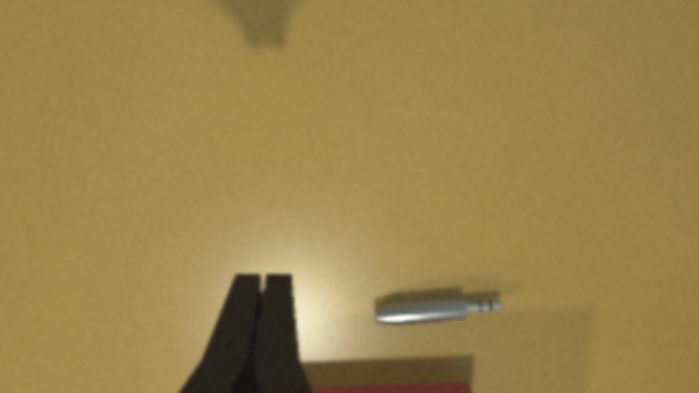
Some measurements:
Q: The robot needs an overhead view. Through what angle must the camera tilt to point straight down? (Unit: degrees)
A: 13 degrees
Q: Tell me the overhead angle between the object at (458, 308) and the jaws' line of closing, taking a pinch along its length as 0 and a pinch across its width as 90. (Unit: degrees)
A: 4 degrees
